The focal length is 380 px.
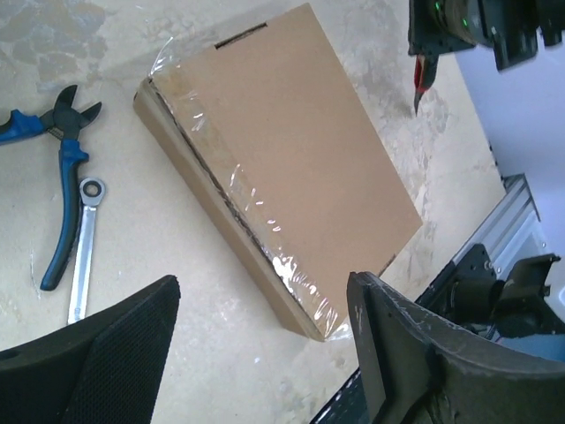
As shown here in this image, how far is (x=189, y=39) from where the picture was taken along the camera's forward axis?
0.359 meters

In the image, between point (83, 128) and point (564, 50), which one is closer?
point (83, 128)

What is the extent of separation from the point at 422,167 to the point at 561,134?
0.267 m

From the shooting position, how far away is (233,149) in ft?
0.992

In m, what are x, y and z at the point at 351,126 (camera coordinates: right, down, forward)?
(0.068, -0.084, 0.373)

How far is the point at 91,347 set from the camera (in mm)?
81

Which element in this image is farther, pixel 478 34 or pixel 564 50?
pixel 564 50

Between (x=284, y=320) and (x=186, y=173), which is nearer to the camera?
(x=186, y=173)

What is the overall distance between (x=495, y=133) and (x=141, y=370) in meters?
0.728

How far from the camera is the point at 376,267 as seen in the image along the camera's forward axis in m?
0.374

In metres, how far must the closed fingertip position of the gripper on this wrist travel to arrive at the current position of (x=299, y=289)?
0.180

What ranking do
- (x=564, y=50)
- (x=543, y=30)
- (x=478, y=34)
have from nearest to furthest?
(x=543, y=30)
(x=478, y=34)
(x=564, y=50)

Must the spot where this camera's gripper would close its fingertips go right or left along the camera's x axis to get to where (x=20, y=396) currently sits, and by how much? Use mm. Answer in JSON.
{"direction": "left", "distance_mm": 36}

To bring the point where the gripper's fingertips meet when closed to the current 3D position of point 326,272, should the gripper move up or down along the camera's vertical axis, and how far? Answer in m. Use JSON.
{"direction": "down", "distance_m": 0.029}

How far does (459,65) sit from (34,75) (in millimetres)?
632

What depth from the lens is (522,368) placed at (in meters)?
0.058

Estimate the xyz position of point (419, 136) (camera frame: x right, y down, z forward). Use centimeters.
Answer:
(19.5, -10.7, 53.4)

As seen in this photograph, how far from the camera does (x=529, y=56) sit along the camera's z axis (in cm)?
26.8

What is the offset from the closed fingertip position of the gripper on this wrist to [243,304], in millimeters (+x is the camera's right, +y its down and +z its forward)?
(-32, 63, 216)

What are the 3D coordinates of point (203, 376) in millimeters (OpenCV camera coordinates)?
(-70, 147, 337)

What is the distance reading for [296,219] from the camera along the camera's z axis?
32.7 cm

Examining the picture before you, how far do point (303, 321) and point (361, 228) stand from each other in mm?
105

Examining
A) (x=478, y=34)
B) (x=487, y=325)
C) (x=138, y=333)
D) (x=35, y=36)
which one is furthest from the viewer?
(x=487, y=325)

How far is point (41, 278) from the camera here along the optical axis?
27.8 cm

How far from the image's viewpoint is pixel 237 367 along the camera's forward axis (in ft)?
1.165

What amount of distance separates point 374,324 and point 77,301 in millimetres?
248

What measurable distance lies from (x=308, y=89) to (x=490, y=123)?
47.7 centimetres
